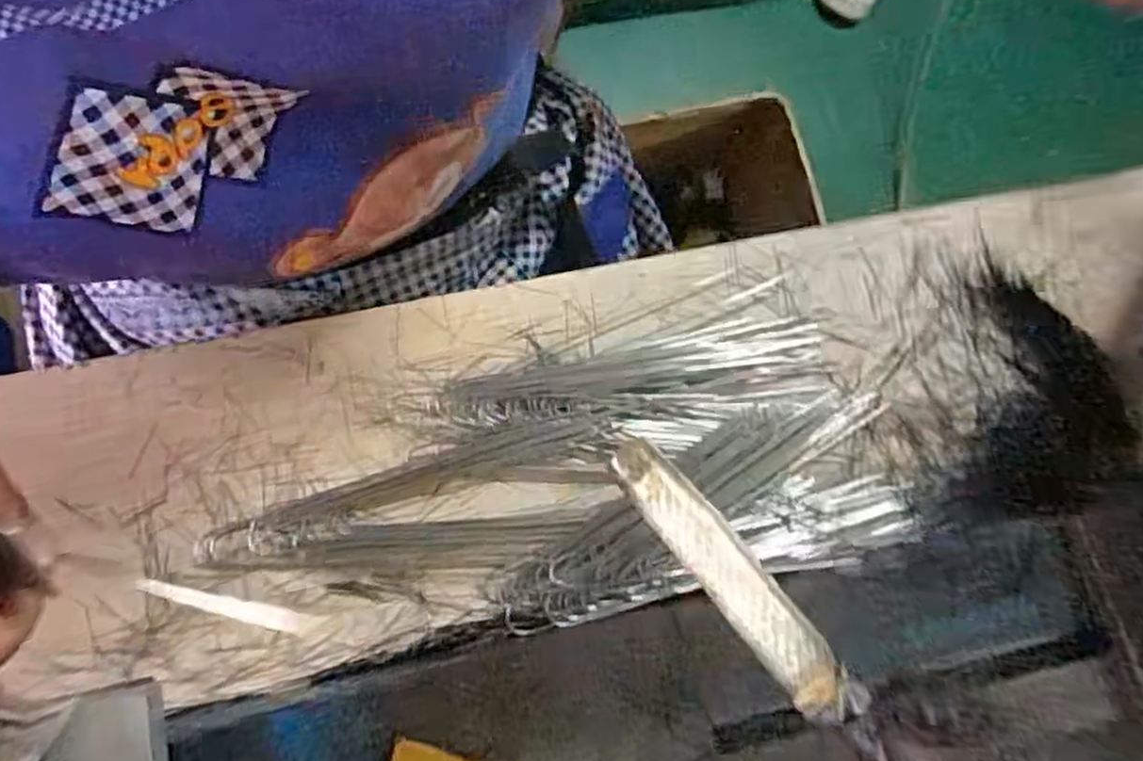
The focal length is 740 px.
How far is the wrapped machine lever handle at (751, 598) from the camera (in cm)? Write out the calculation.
Edges: (618, 440), (845, 718)
True span ≈ 10.9 cm
Span in pixels = sqrt((845 - 618)^2 + (718 - 440)^2) = 359 px
Distance = focal length * true span / span in pixels = 740 * 10.9 / 359 = 22.5 cm
